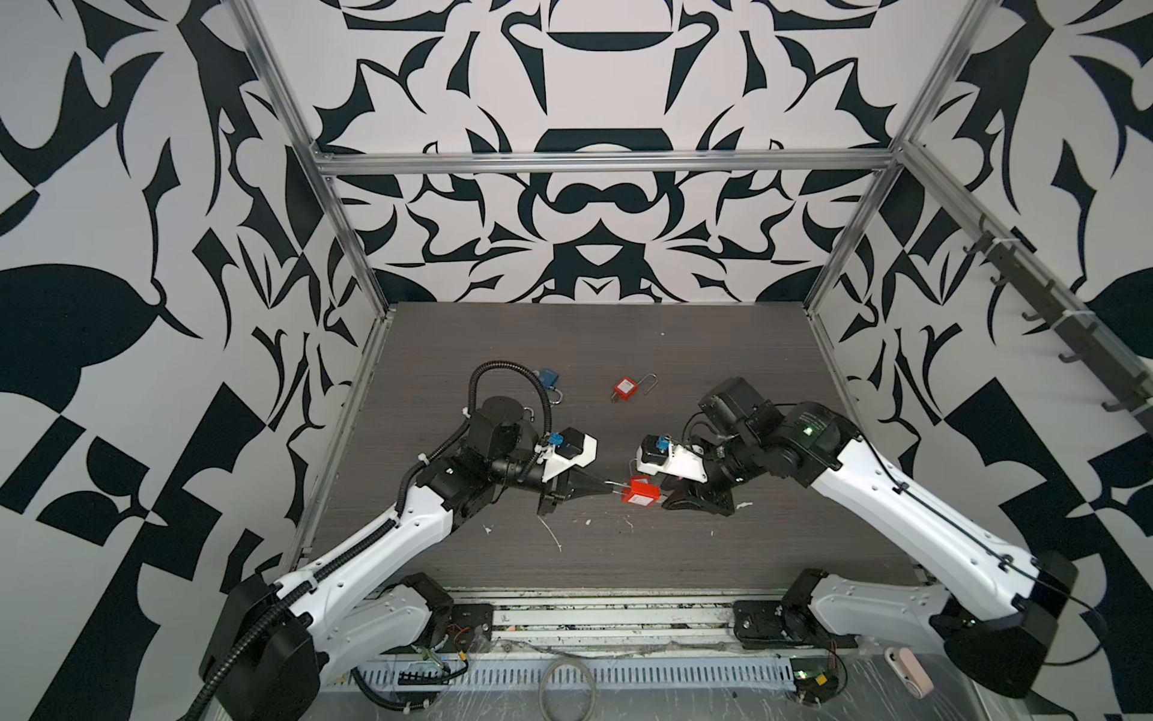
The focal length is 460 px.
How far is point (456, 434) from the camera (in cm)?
61.5
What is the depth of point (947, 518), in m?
0.433
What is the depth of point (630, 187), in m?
1.036
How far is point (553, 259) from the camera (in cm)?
118.7
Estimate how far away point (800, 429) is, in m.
0.495
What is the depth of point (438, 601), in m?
0.683
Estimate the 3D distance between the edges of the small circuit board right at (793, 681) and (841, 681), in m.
0.071
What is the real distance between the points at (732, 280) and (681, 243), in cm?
20.0
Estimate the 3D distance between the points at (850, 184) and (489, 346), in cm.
92.1
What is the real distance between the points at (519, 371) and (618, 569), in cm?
47.6
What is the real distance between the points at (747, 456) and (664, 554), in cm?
37.0
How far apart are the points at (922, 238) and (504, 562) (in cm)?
102.9
